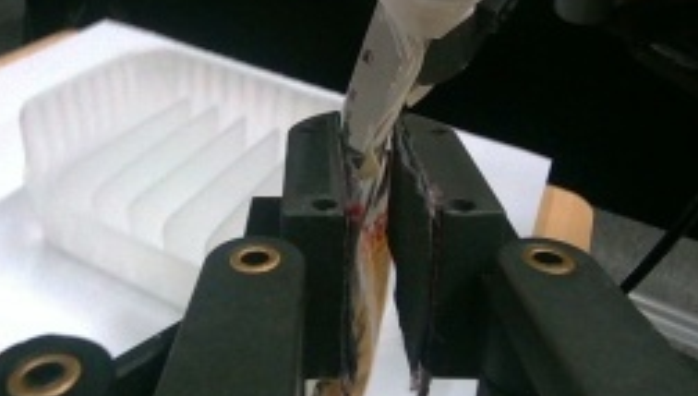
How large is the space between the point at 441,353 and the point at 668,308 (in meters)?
1.436

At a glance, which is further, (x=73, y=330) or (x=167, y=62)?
(x=167, y=62)

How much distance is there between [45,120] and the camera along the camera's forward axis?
0.354 metres

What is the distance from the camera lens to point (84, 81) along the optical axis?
0.379 metres

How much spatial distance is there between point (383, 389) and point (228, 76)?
0.231m

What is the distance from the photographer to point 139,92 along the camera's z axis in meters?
0.427

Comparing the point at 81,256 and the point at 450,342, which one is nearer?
the point at 450,342

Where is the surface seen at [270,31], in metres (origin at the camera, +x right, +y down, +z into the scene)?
(-0.161, -0.338, 1.192)

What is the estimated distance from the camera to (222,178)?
35.9 cm

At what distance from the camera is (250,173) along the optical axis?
1.223ft

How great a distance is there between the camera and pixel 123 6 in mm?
1336

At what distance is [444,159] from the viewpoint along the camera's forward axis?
0.086 metres

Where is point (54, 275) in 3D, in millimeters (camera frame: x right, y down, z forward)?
(-180, 47, 359)

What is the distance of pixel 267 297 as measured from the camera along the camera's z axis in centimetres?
6.3

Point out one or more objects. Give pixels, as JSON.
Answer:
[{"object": "clear ribbed tray", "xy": [126, 159]}]

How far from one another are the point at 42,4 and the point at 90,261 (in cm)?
140.2

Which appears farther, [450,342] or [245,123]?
[245,123]
